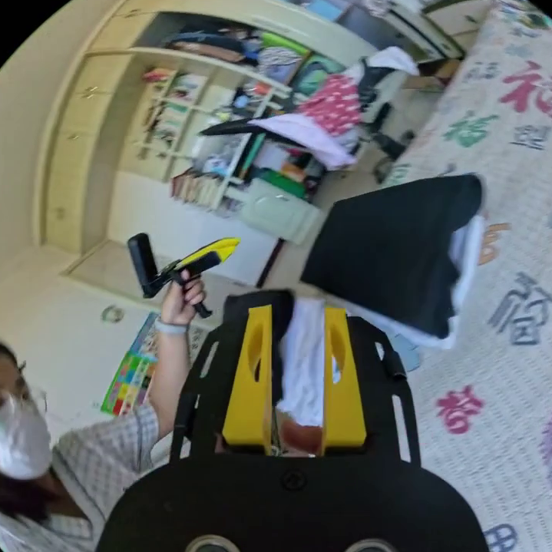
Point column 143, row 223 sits 7.4 feet from the camera.
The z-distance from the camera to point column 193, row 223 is 7.5 feet.
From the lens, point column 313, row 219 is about 6.1 feet away.
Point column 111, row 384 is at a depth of 3.4 feet.
